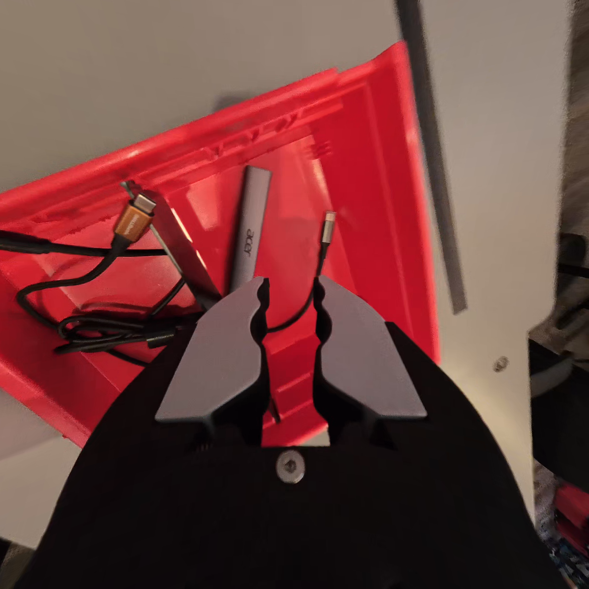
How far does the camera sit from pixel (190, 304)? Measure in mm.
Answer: 231 millimetres
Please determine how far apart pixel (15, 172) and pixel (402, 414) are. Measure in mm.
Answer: 266 millimetres
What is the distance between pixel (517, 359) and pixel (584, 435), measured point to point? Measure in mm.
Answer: 625 millimetres
